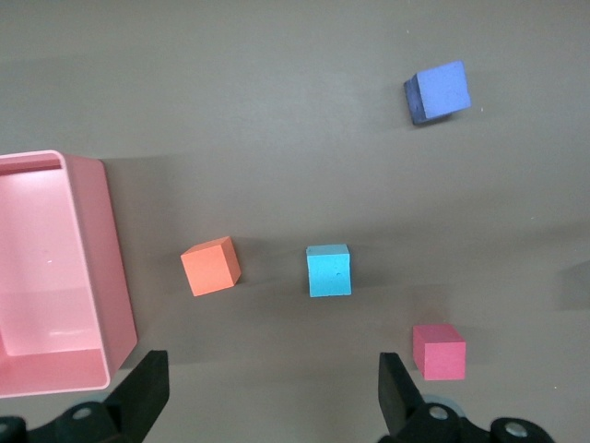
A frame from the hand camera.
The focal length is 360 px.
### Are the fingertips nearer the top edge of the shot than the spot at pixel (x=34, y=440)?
Yes

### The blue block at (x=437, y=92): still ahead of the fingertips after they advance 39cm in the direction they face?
No

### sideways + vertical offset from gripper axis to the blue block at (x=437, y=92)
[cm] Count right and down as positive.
[18.5, -20.3]

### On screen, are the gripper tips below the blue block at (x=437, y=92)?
Yes

